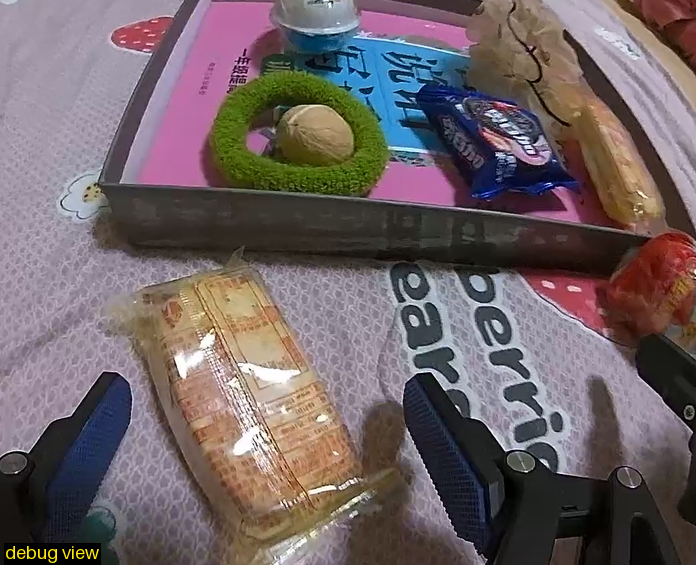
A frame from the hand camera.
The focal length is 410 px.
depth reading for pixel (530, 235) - 6.3 inches
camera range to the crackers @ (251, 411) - 4.0 inches
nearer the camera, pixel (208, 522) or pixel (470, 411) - Pixel (208, 522)
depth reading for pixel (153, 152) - 6.5 inches
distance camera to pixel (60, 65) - 7.5 inches
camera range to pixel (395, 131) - 7.9 inches
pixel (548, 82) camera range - 8.3 inches
